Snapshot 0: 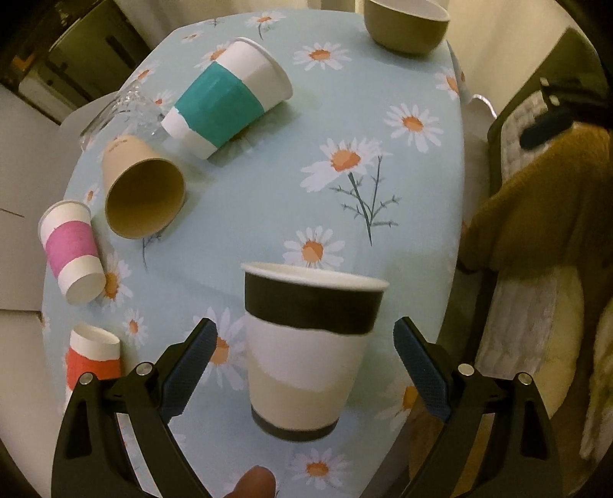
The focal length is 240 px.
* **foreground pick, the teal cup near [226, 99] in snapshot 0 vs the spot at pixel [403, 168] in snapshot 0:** the teal cup near [226, 99] in snapshot 0
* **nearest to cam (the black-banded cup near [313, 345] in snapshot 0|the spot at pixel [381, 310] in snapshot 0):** the black-banded cup near [313, 345] in snapshot 0
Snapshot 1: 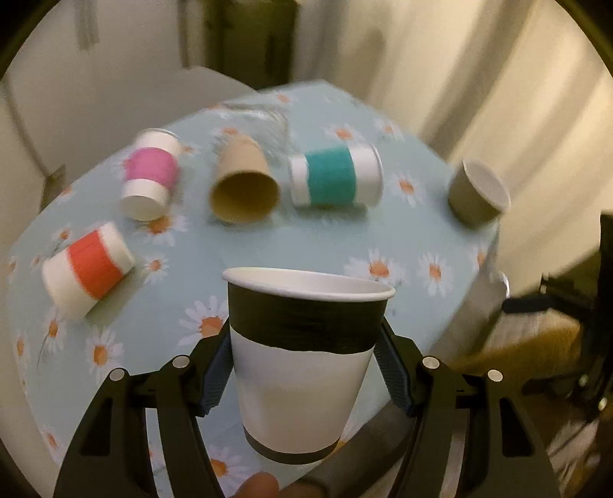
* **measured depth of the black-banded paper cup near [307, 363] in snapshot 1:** 7.1 centimeters
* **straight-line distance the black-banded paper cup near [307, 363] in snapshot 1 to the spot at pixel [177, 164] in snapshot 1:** 25.9 centimeters
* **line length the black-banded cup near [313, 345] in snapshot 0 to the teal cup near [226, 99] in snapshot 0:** 15.9 centimeters
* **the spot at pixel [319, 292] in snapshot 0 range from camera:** 8.6 centimeters
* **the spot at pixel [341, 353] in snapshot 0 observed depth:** 9.4 centimeters
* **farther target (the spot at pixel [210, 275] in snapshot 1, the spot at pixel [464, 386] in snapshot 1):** the spot at pixel [210, 275] in snapshot 1
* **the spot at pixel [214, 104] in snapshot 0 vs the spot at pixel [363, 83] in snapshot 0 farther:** the spot at pixel [363, 83] in snapshot 0
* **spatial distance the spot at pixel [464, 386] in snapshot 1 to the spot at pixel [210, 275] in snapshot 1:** 21.1 centimeters
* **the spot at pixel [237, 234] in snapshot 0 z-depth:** 16.7 centimeters
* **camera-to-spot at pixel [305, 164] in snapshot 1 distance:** 21.7 centimeters
